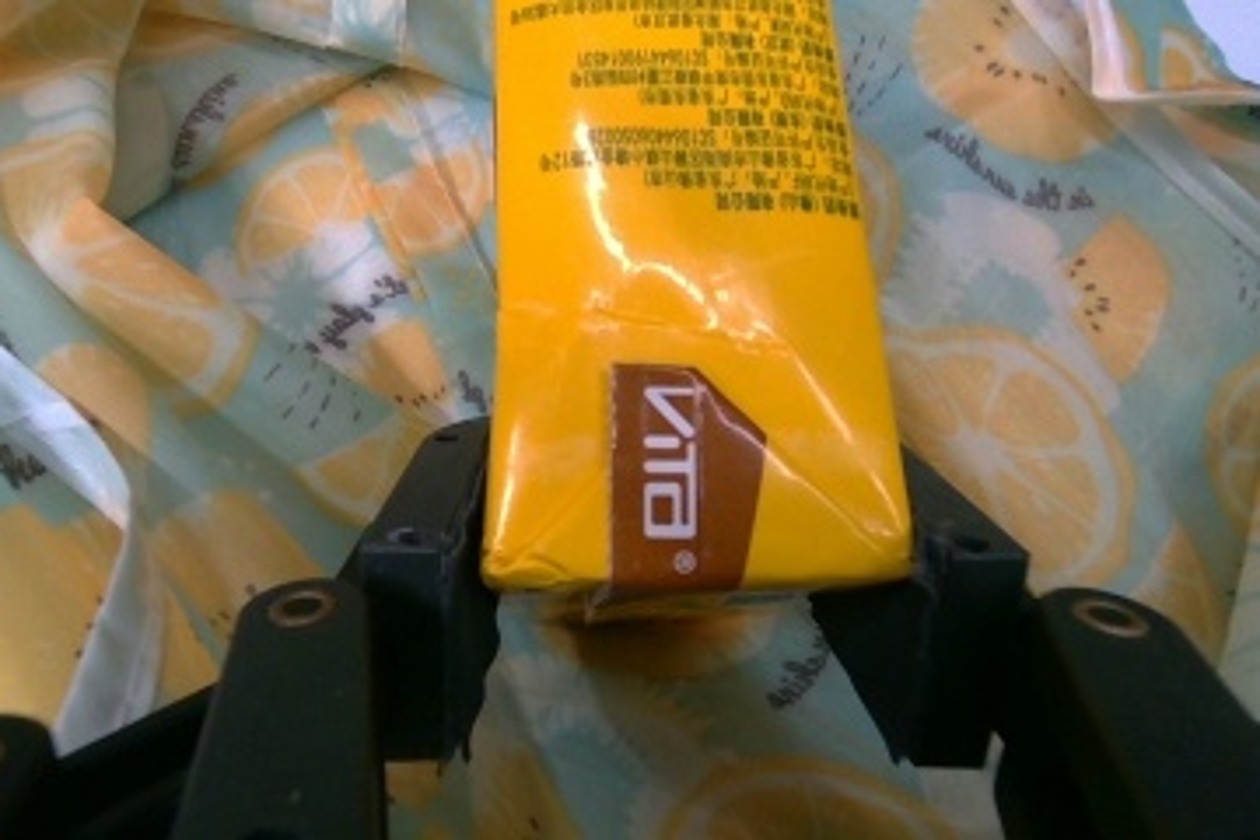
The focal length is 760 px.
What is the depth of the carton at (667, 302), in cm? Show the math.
True size ≈ 3.9 cm
Opposite edges: (498, 302), (876, 302)
Apparent size = 876 − 498 = 378 px
Distance from the camera = focal length × true size ÷ apparent size = 760 × 3.9 ÷ 378 = 7.8 cm
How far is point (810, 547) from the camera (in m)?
0.07
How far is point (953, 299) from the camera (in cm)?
13.2
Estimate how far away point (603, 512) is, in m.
0.07
